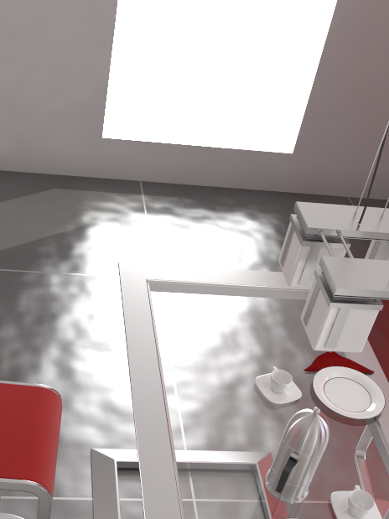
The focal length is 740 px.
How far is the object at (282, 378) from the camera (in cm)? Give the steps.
Opposite edges: (276, 367), (276, 393)
Physical size ~ 7.5 cm
Size in pixels = 393 - 367 = 26 px
Depth = focal length * physical size / size in pixels = 740 * 7.5 / 26 = 213.5 cm
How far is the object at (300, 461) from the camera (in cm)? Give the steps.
Opposite edges: (317, 407), (280, 500)
Physical size ~ 24.3 cm
Size in pixels = sqrt((317 - 280)**2 + (500 - 407)**2) = 100 px
Depth = focal length * physical size / size in pixels = 740 * 24.3 / 100 = 179.8 cm
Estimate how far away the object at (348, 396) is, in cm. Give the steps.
Opposite edges: (313, 381), (384, 404)
Physical size ~ 22.3 cm
Size in pixels = sqrt((384 - 313)**2 + (404 - 381)**2) = 75 px
Depth = focal length * physical size / size in pixels = 740 * 22.3 / 75 = 220.0 cm
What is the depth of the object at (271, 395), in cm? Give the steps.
Opposite edges: (255, 381), (301, 396)
Physical size ~ 14.3 cm
Size in pixels = sqrt((301 - 255)**2 + (396 - 381)**2) = 48 px
Depth = focal length * physical size / size in pixels = 740 * 14.3 / 48 = 220.5 cm
